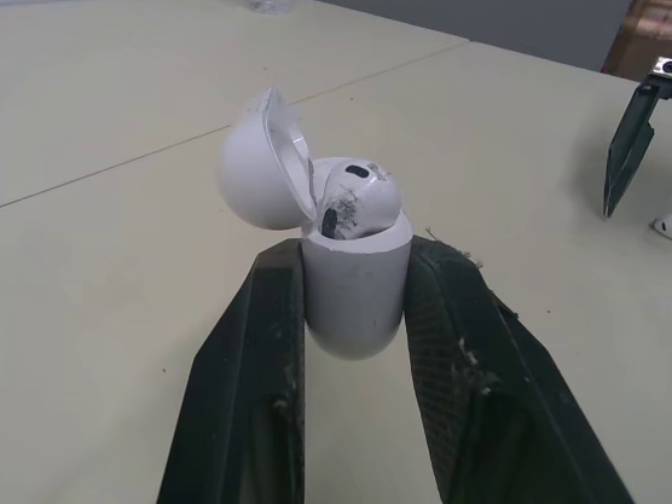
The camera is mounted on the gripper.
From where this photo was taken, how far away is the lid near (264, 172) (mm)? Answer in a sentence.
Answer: Relative to the camera, the lid near (264, 172) sits at a depth of 77 millimeters.
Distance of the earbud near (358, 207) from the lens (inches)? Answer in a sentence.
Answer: In camera coordinates, the earbud near (358, 207) has a depth of 3 inches.
